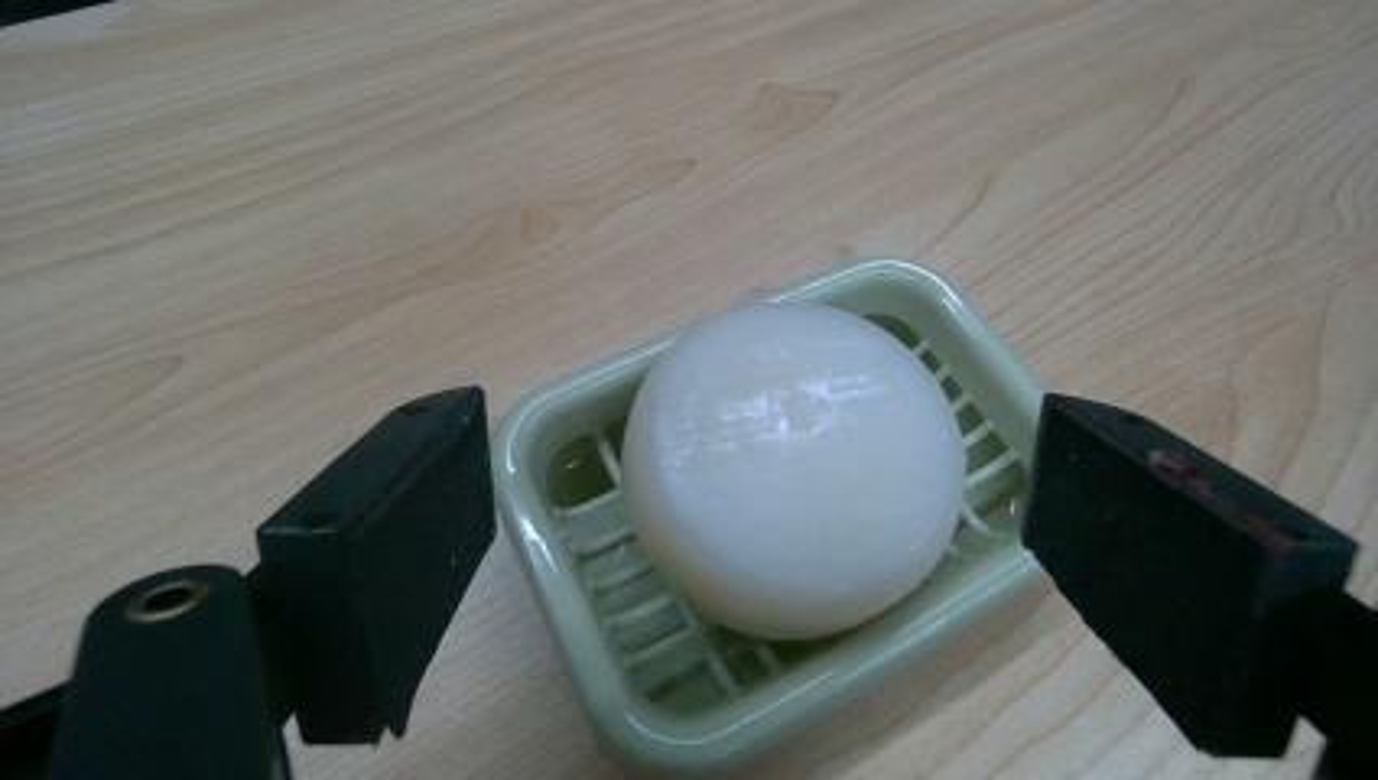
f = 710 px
At which pixel can you see the green soap dish, and how far away, in cm? Format: JSON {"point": [765, 684], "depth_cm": 13.2}
